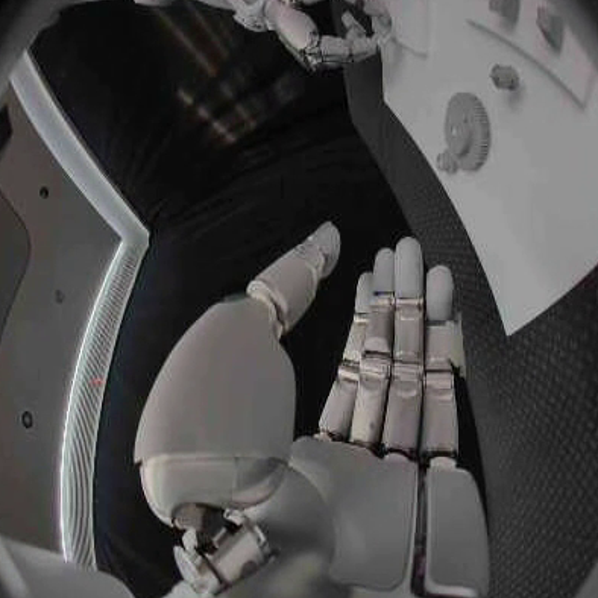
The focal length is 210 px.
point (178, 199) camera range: 5.2 ft
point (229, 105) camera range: 3.6 ft
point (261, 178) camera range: 4.0 ft
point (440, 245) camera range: 0.8 ft
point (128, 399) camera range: 3.7 ft
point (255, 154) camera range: 4.2 ft
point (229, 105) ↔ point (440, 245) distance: 4.6 ft
